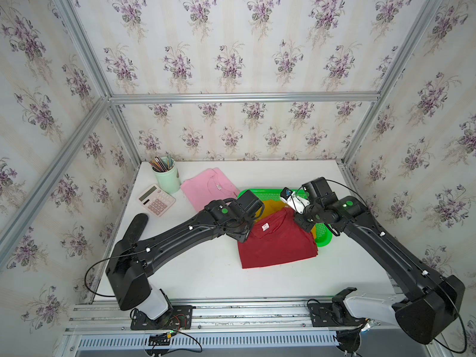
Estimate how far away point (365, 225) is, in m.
0.49
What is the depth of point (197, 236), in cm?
48.5
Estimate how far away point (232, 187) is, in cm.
110.3
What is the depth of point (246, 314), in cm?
76.6
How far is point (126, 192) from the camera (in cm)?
115.5
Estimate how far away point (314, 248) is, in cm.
79.1
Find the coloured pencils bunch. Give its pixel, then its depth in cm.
(158, 164), 102.5 cm
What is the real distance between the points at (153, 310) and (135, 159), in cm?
85.3
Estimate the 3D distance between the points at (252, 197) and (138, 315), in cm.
58.5
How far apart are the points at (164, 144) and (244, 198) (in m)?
0.77
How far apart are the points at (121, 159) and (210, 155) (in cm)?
46.2
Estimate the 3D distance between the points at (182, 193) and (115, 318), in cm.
55.4
